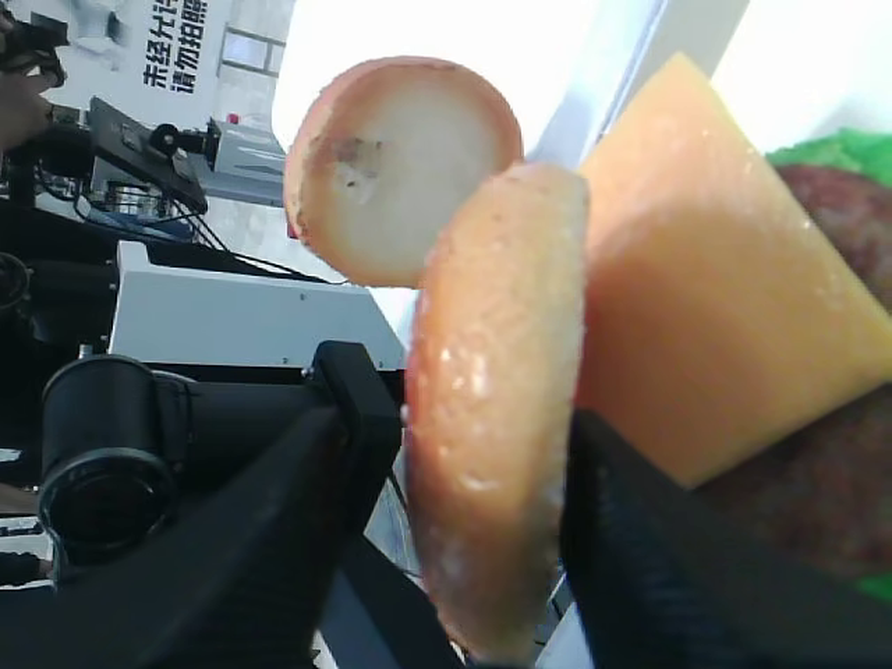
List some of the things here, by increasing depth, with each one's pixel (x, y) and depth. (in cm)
1. brown meat patty: [821, 495]; 13.4 cm
2. yellow cheese slice: [722, 322]; 14.3 cm
3. green lettuce leaf: [867, 154]; 14.9 cm
4. white sign: [156, 62]; 248.6 cm

